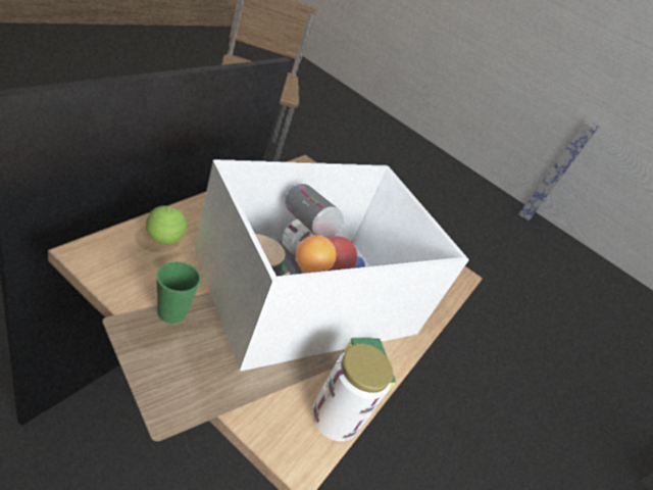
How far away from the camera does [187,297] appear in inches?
31.57

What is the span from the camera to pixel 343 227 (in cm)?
114.8

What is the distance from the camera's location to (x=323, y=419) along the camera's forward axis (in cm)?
75.9

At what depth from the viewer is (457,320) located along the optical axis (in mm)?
2409

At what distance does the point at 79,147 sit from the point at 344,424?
747 millimetres

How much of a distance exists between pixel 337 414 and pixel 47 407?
3.719ft

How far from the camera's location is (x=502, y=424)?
6.561ft

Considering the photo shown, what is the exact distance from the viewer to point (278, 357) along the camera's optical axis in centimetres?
84.3

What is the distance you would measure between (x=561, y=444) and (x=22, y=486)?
1946 mm

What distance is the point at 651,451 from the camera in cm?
206.7

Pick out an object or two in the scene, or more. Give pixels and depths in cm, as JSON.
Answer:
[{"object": "can", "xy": [314, 210], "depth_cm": 87.4}, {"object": "cup", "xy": [176, 280], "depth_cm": 85.0}, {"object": "jar", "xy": [352, 392], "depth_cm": 69.8}]

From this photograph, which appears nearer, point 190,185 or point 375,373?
point 375,373

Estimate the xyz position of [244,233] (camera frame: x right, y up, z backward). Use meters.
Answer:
(-0.130, 0.019, -0.766)

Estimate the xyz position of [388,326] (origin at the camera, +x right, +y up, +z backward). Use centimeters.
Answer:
(12.0, -15.8, -94.4)

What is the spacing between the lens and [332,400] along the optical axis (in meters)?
0.733

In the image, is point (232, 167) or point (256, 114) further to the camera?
point (256, 114)

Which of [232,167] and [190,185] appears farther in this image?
[190,185]

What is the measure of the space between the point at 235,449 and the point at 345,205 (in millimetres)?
937
